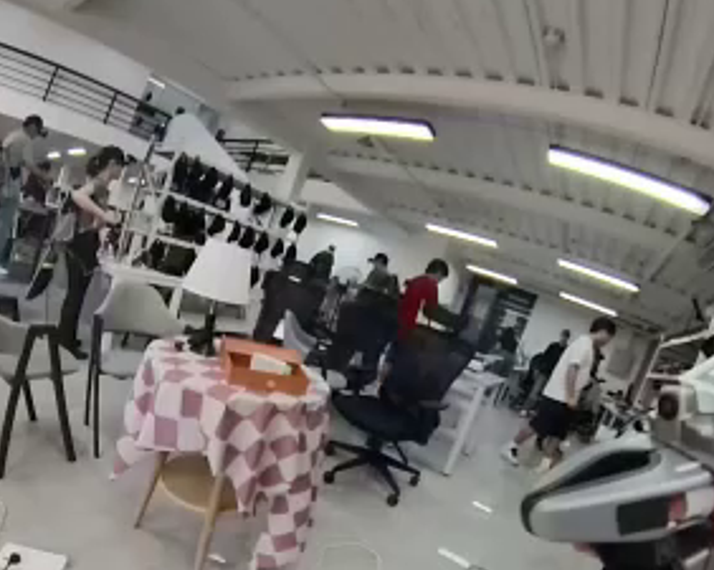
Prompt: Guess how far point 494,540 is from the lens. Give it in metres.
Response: 1.70 m

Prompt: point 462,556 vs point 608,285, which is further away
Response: point 608,285

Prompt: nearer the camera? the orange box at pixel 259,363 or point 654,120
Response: the orange box at pixel 259,363

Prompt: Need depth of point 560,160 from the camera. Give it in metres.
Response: 2.66 m

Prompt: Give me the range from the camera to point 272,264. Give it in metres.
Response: 4.92 m

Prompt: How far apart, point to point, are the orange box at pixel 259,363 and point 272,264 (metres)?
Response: 3.90 m

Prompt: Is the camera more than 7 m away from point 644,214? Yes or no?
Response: no

